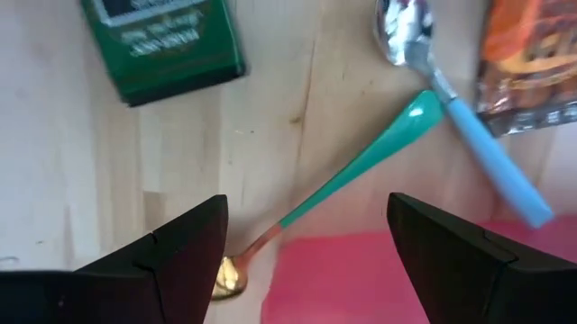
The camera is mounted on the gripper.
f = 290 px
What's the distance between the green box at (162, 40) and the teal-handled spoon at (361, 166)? Close to 112 mm.
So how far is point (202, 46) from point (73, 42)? 78 mm or so.
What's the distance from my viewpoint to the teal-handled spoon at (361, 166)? Somewhere near 159 mm.
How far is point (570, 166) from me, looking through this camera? Roughly 169 mm from the viewpoint.
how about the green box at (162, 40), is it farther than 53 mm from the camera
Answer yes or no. yes
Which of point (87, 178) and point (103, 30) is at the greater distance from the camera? I'd go with point (87, 178).
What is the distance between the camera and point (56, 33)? It's about 146 mm away.
